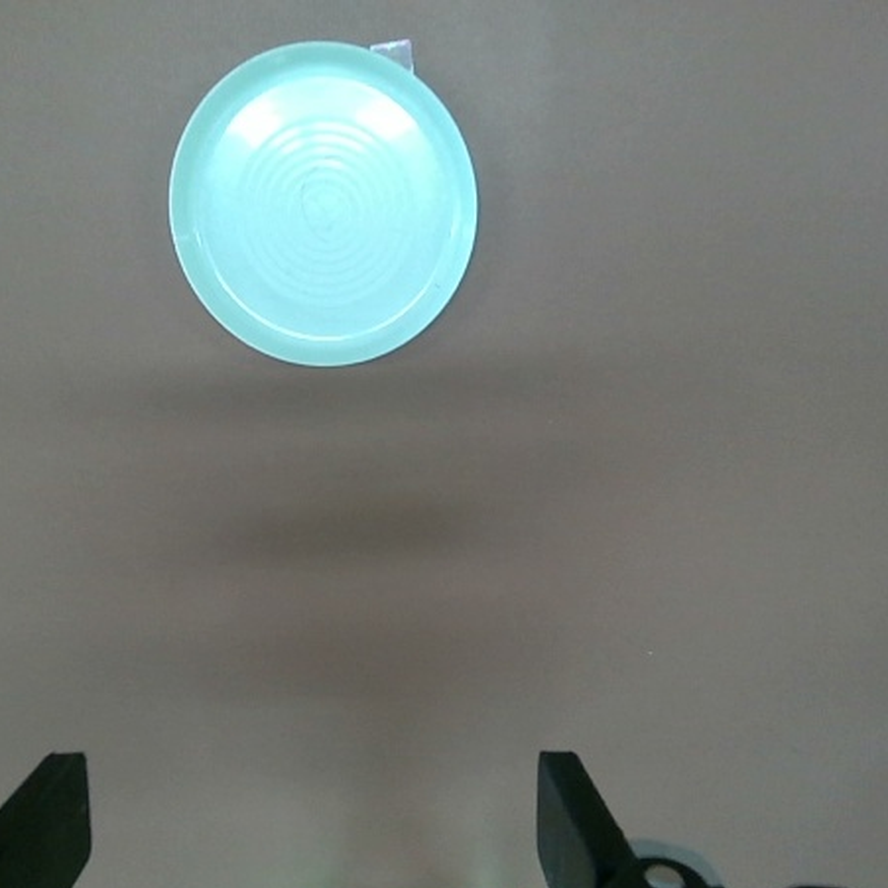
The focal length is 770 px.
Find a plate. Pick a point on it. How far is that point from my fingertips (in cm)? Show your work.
Where the fingertips would meet: at (314, 769), depth: about 16.4 cm
Plate: at (323, 201), depth: about 46.6 cm
Ahead = object depth - fingertip depth = 46.6 - 16.4 = 30.2 cm
Right of the fingertips: about -1.3 cm
Down from the fingertips: about -23.3 cm
Total distance = sqrt(ahead^2 + right^2 + down^2) = sqrt(30.2^2 + (-1.3)^2 + (-23.3)^2) = 38.2 cm
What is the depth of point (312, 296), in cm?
48.3
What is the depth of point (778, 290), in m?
0.485
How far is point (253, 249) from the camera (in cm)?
47.3
